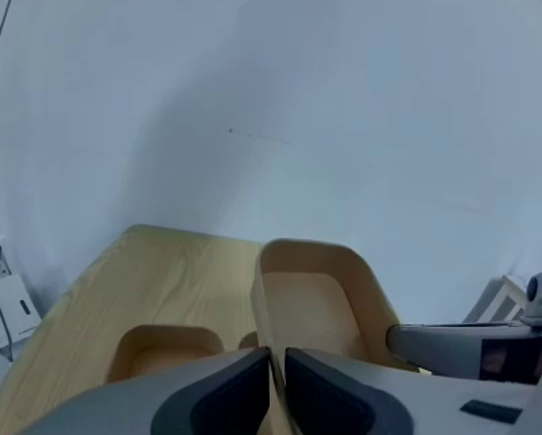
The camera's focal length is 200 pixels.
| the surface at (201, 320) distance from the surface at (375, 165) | 48 cm |
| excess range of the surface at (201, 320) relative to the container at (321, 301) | 9 cm |
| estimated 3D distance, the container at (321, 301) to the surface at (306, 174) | 33 cm |
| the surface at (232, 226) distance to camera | 48 cm |
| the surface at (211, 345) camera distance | 20 cm |
